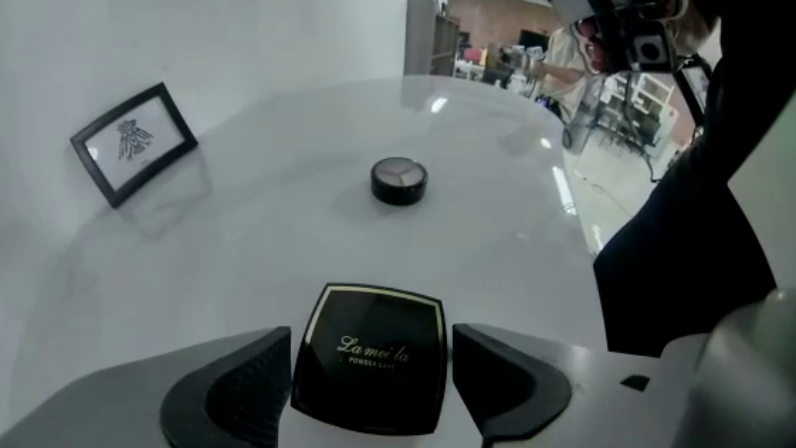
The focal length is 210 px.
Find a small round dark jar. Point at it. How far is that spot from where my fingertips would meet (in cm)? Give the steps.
Where the fingertips would meet: at (384, 322), depth ≈ 11.0 cm
Small round dark jar: at (399, 182), depth ≈ 17.3 cm
Ahead = object depth − fingertip depth = 17.3 − 11.0 = 6.3 cm
Right of the fingertips ≈ 1.6 cm
Down from the fingertips ≈ -8.8 cm
Distance = √(ahead² + right² + down²) = √(6.3² + 1.6² + (-8.8)²) = 10.9 cm
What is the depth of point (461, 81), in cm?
53.1
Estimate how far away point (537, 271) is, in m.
0.136
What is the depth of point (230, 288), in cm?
12.8
